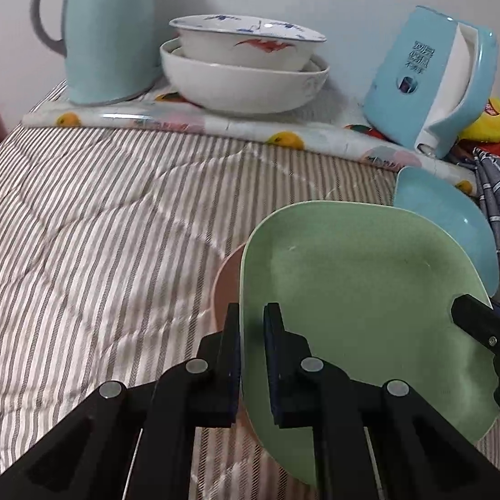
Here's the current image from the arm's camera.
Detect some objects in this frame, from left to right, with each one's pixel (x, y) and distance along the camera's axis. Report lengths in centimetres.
white bowl: [231, 89], 22.6 cm
white bowl: [252, 41], 20.3 cm
blue plate: [418, 191], 26.3 cm

